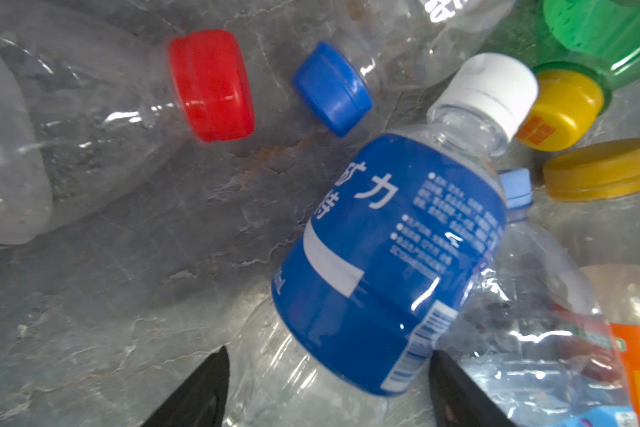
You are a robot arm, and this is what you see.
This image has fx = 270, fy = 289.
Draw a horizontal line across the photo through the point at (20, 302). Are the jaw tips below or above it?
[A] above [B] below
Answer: [B]
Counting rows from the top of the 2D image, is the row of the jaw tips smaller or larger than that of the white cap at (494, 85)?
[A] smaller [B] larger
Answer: [B]
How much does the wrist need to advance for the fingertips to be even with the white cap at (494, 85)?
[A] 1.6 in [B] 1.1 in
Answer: [A]
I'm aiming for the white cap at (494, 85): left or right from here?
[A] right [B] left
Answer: [A]
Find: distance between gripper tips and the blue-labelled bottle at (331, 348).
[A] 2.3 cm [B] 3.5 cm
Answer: [A]
